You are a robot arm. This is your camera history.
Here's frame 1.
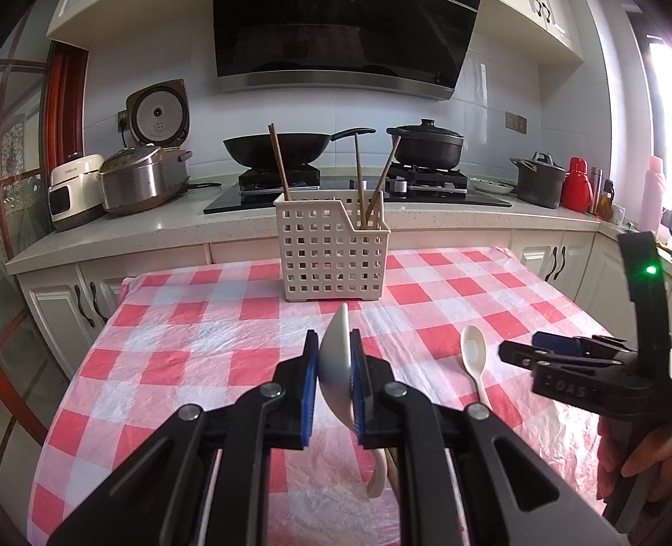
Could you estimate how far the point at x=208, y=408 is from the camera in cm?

21.6 centimetres

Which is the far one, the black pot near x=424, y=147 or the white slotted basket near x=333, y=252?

the black pot

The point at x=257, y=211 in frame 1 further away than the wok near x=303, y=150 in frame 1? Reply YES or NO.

NO

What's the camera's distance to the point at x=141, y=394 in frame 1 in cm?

21.5 centimetres

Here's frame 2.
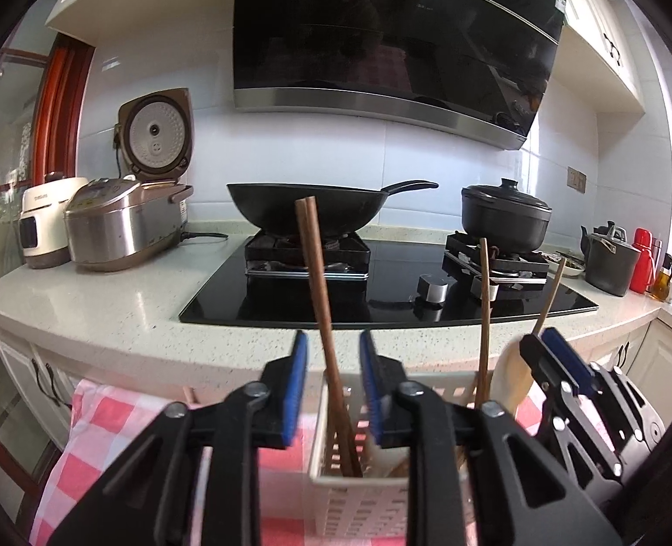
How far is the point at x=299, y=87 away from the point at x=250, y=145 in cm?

23.3 centimetres

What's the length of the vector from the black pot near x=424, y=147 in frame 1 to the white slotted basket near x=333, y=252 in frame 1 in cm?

53.3 centimetres

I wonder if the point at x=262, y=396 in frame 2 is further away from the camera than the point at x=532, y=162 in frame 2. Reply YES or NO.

NO

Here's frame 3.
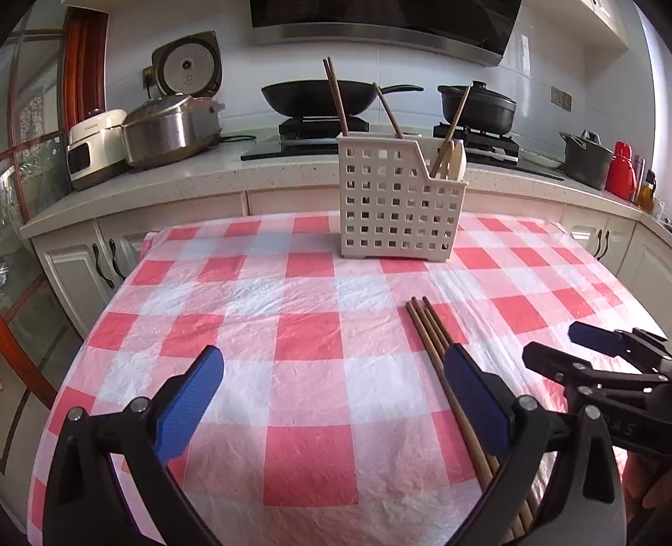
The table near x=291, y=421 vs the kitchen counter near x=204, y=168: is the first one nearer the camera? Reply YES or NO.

YES

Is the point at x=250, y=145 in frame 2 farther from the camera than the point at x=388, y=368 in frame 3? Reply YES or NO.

YES

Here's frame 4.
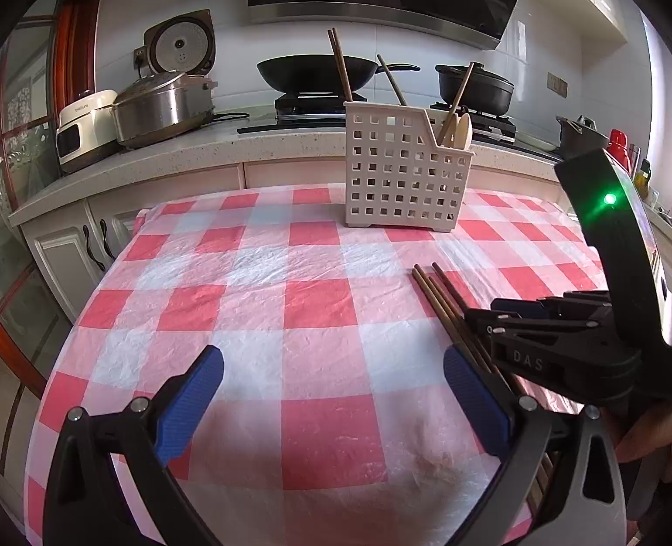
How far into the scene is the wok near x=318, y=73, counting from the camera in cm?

47.4 centimetres

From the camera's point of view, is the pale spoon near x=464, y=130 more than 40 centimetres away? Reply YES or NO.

NO

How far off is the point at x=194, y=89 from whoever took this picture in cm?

52.4 centimetres

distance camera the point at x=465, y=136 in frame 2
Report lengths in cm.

72.5 centimetres

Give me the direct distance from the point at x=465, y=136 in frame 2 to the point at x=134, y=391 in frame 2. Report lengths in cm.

103.7 centimetres

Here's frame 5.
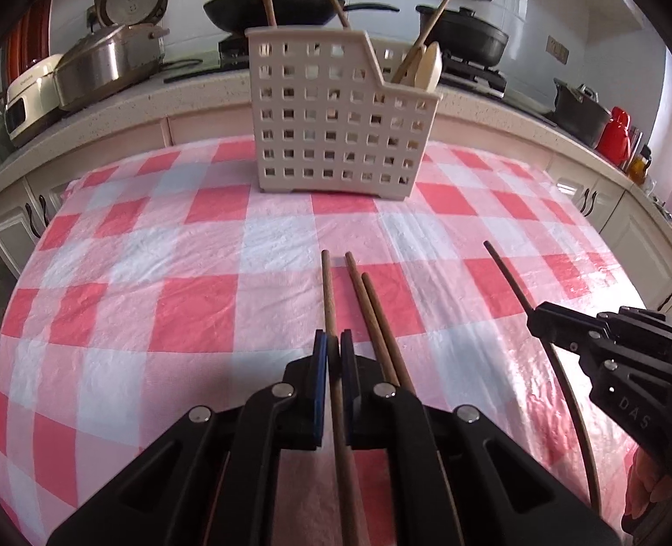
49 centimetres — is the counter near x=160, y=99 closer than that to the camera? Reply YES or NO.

YES

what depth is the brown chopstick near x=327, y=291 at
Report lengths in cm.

16.1 centimetres

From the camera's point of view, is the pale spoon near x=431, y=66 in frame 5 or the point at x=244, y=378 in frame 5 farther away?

the pale spoon near x=431, y=66 in frame 5

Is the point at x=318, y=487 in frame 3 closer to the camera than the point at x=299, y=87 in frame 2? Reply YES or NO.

YES

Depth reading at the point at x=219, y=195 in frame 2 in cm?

74.4 centimetres

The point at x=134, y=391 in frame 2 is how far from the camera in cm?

26.7 centimetres

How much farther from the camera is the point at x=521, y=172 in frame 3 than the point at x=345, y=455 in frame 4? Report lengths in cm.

35.7 centimetres

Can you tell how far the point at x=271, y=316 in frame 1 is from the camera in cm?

35.7 centimetres

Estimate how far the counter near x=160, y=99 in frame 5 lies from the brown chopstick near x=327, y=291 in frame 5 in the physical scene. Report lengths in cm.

33.2 centimetres

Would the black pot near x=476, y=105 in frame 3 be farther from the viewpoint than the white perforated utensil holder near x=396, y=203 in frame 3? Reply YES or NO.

YES

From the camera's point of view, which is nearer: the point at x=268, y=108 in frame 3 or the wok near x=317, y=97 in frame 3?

the wok near x=317, y=97 in frame 3

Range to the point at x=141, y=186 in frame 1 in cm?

57.1 centimetres

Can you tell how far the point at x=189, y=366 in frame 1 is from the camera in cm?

26.3 centimetres

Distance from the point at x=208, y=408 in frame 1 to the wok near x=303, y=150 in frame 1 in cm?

60.8 centimetres

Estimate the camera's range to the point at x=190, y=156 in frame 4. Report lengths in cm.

36.4 centimetres

